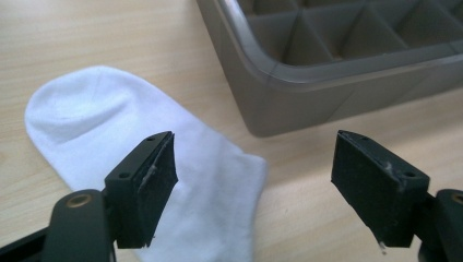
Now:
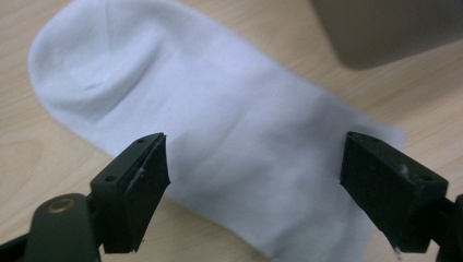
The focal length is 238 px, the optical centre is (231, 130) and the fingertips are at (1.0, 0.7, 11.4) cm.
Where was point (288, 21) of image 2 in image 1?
[219, 103]
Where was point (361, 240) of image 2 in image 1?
out of view
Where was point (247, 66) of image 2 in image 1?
[182, 122]
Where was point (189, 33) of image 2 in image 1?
[147, 98]
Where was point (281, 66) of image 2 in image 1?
[210, 128]
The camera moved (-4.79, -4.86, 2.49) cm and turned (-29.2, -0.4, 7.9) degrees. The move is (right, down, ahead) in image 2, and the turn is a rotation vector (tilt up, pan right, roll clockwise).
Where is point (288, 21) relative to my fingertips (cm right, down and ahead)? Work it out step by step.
In image 1: (219, 103)
Lens distortion: small
With the camera's turn undone = (219, 103) rotated by (29.2, 0.4, -7.9) degrees = (204, -38)
Shift in x = 204 − 288 = -84 px
Pixels from centre = 204 − 231 = -27 px
Depth = (focal length × move right − pixels from centre × move ahead) / shift = (238 × (-4.79) − (-27) × 2.49) / (-84) = (-1140.02 − (-67.23)) / (-84) = -1072.79 / (-84) = 12.8 cm
Right of the camera = (x − centre x) × depth / focal length = (288 − 231) × 12.8 / 238 = 3.1 cm
Down from the camera = (y − centre y) × depth / focal length = (21 − 130) × 12.8 / 238 = -5.9 cm
From the fingertips = (right, down, depth) − fingertips = (3.1, -5.9, 12.8) − (1.0, 0.7, 11.4) = (2.1, -6.6, 1.4) cm
Would the fingertips close on that exact spot? no
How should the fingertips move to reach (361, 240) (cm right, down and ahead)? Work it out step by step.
In image 1: out of view, so can't triangulate
Estimated depth ≈ 12.9 cm
Right of the camera = (x − centre x) × depth / focal length = (361 − 231) × 12.9 / 238 = 7.0 cm
Down from the camera = (y − centre y) × depth / focal length = (240 − 130) × 12.9 / 238 = 6.0 cm
From the fingertips = (right, down, depth) − fingertips = (7.0, 6.0, 12.9) − (1.0, 0.7, 11.4) = (6.0, 5.3, 1.5) cm
Would the fingertips close on that exact spot? no
